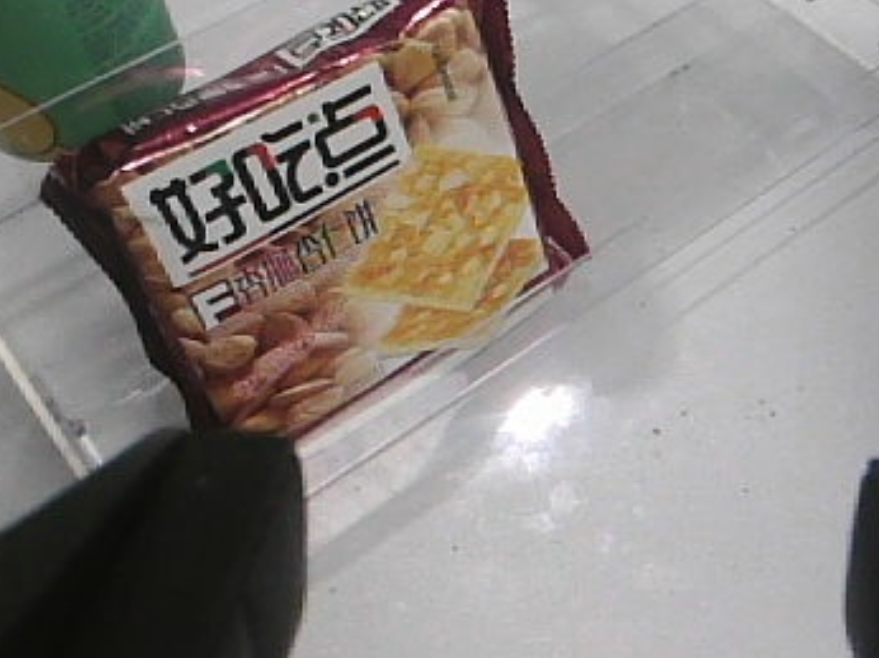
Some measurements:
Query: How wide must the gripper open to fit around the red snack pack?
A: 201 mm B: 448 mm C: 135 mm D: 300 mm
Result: C
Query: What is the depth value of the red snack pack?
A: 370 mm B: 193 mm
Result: A
